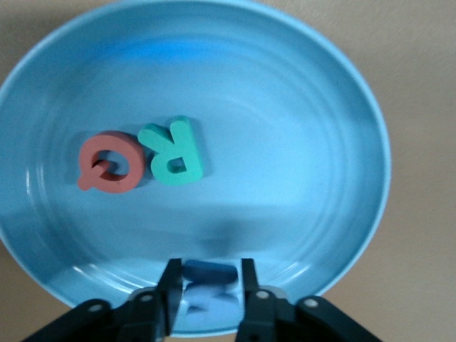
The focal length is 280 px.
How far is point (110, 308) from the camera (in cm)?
11.0
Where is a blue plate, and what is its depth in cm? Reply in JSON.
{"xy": [290, 195], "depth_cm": 16.1}
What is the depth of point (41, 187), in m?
0.140
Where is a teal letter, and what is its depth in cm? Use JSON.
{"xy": [176, 165], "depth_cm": 14.3}
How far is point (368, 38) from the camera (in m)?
0.129
